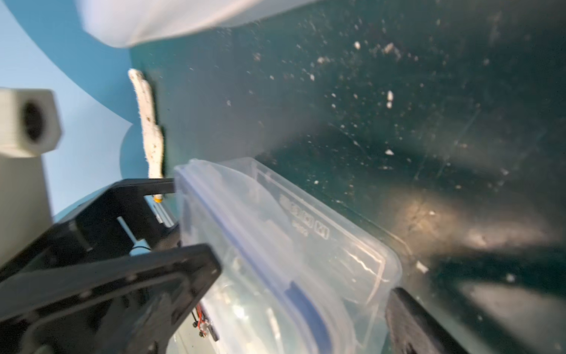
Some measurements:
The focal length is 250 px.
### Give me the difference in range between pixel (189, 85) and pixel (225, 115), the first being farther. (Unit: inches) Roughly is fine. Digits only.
2

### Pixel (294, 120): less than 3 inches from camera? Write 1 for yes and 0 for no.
0

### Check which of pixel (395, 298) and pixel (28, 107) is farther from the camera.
pixel (28, 107)

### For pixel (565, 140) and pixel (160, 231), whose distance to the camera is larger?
pixel (160, 231)

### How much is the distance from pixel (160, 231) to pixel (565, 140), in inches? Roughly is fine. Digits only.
8

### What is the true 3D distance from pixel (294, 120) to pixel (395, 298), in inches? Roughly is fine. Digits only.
3

